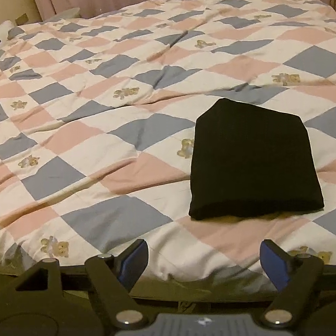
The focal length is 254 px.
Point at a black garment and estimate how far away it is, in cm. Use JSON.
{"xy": [255, 161], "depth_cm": 45.6}
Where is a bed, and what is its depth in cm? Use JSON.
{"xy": [72, 108], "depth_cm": 71.4}
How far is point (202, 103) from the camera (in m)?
0.630
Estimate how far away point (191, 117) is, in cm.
59.4
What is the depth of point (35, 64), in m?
0.903
